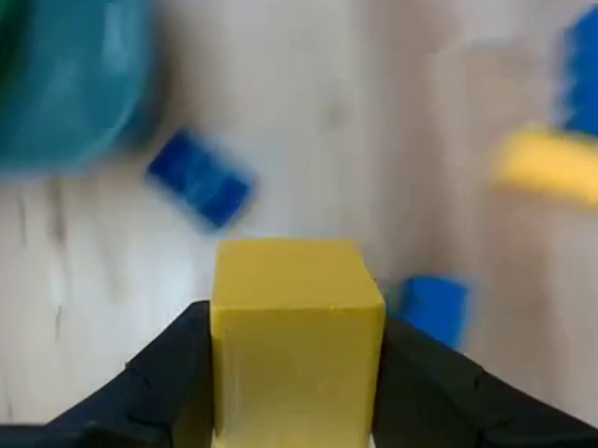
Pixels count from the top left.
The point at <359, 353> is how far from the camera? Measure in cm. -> Looks like 9 centimetres.
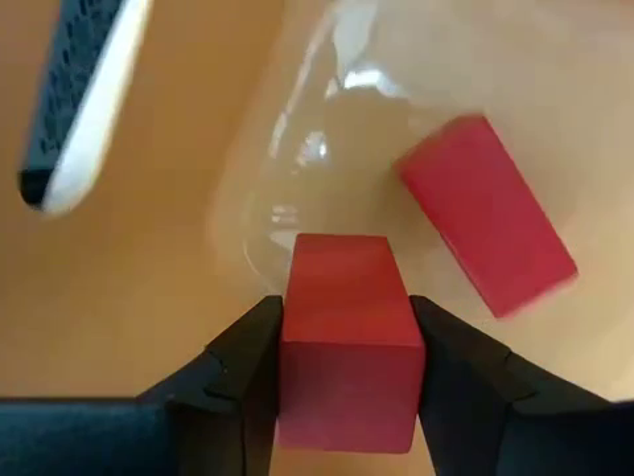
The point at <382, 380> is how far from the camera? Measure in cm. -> Looks like 8 centimetres.
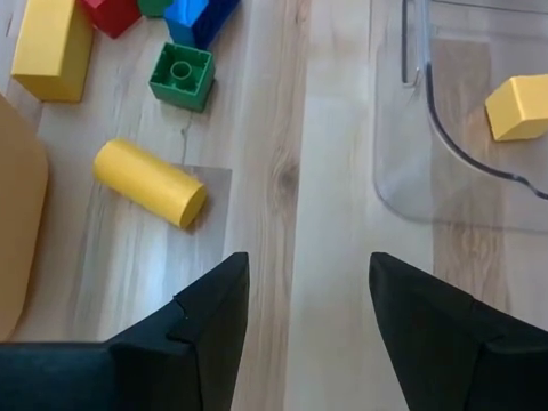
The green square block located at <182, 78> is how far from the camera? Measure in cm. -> Looks like 23 centimetres.
